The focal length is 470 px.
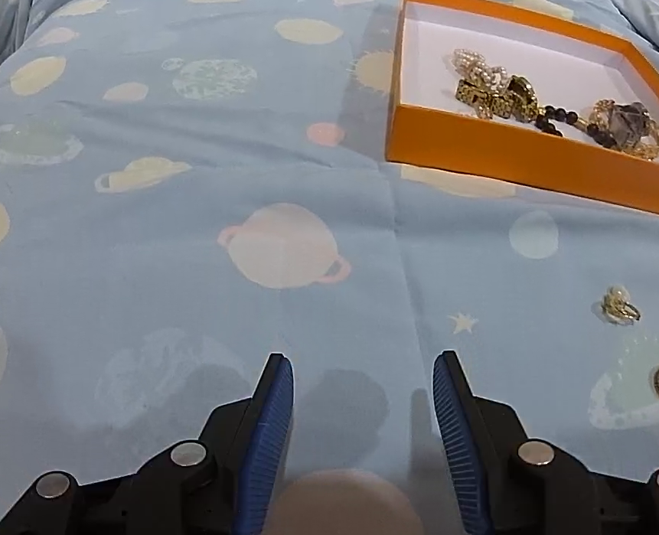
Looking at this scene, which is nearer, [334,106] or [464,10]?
[334,106]

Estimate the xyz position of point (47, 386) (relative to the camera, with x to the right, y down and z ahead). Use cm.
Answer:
(-9.7, 4.2, 13.7)

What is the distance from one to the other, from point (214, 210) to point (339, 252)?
5.5cm

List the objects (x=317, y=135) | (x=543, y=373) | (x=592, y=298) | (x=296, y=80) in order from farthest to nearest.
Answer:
(x=296, y=80) → (x=317, y=135) → (x=592, y=298) → (x=543, y=373)

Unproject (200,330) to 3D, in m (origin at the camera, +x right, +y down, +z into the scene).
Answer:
(-0.044, 0.022, 0.156)

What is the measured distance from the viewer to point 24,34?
43.5 centimetres

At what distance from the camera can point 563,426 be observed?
13.8cm

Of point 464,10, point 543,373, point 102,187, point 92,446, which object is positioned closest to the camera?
point 92,446

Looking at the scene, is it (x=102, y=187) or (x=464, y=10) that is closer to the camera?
(x=102, y=187)

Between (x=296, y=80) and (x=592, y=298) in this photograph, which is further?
(x=296, y=80)

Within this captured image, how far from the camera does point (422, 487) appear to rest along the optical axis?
0.126 m

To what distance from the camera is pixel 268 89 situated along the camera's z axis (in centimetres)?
25.5

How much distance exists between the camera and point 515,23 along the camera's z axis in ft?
1.070

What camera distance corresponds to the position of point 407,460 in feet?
0.433

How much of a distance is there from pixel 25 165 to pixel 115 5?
22.7cm

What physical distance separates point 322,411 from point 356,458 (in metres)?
0.018

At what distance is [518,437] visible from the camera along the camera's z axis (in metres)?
0.084

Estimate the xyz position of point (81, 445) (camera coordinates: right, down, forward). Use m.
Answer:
(-0.078, 0.056, 0.126)

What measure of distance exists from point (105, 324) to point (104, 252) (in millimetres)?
34

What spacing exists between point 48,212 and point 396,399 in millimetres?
167

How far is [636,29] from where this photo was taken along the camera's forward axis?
1.386ft

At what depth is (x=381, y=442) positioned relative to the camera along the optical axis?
13.6 centimetres

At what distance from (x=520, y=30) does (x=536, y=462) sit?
364 mm
